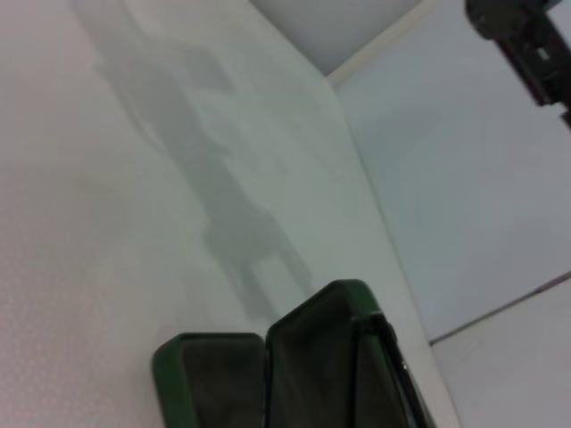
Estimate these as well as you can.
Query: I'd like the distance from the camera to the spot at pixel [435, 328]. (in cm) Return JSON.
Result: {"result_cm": 44.8}
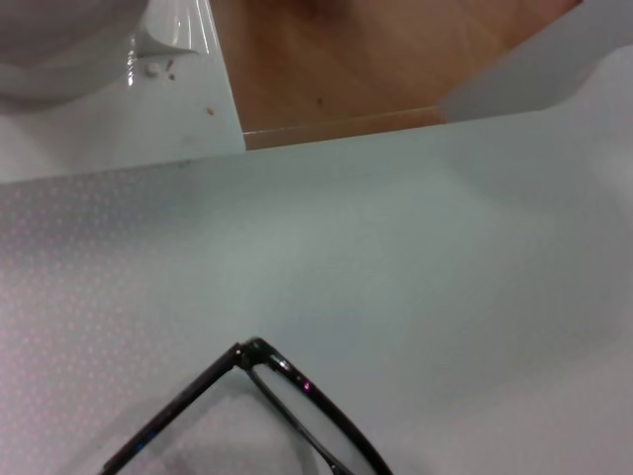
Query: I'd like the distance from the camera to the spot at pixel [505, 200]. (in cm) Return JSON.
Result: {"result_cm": 21.5}
